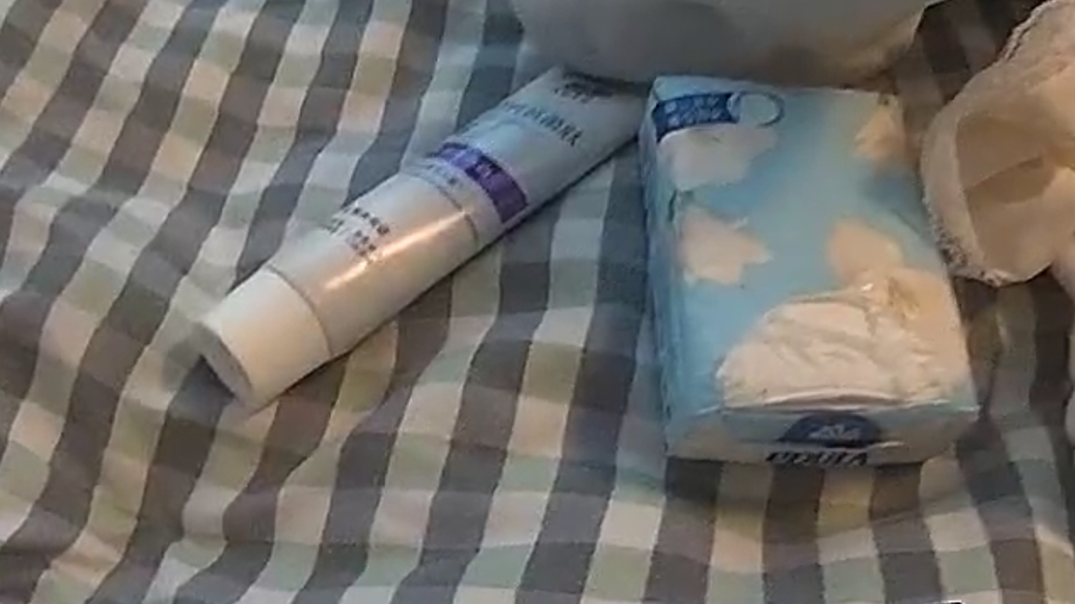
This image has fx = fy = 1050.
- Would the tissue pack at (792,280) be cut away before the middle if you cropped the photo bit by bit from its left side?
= no
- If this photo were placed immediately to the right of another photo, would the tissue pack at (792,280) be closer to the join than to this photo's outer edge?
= no
